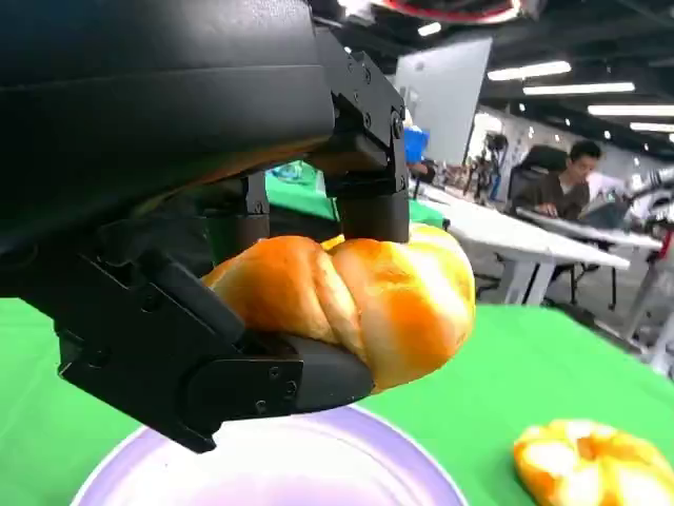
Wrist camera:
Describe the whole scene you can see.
Your black gripper is holding a piece of bread above a pale round plate on a green surface, with another piece of bread to the right. Behind it is a large indoor workspace with white tables, bright ceiling lights and a person sitting at a table.
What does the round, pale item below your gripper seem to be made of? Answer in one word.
Plastic
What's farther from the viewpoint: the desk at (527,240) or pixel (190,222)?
the desk at (527,240)
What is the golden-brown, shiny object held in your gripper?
It is a bread roll or bun.
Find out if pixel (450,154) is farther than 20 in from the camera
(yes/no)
yes
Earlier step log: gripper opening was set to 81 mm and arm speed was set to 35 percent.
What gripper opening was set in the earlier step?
The gripper opening was set to 81 mm.
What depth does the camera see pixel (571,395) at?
approximately 16.9 in
